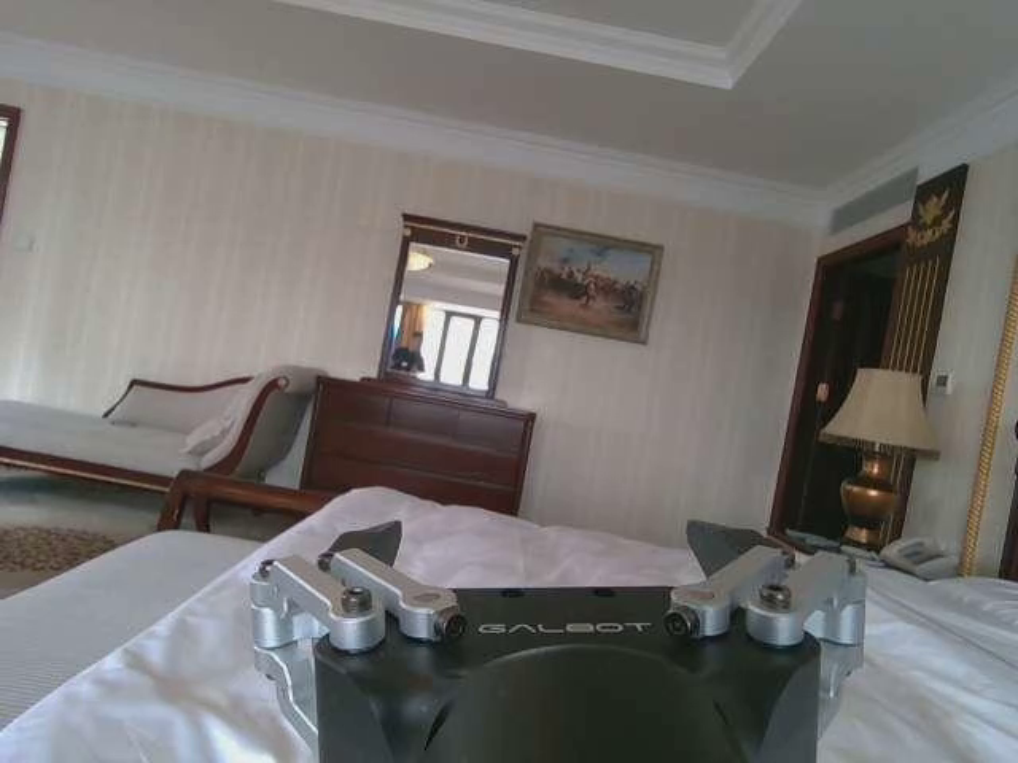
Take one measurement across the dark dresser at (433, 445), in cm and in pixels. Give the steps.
Actual size: about 110.8 cm
Endpoints: (311, 431), (526, 457)
Size in pixels = sqrt((526 - 311)^2 + (457 - 431)^2) = 217 px
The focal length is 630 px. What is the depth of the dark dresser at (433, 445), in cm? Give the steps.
Distance = focal length * actual size / size in pixels = 630 * 110.8 / 217 = 321.7 cm
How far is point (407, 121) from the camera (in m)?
3.673
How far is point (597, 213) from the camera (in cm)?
372.6
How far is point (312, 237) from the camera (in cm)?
366.0
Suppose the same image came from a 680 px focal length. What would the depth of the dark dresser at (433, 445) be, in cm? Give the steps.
Distance = focal length * actual size / size in pixels = 680 * 110.8 / 217 = 347.2 cm
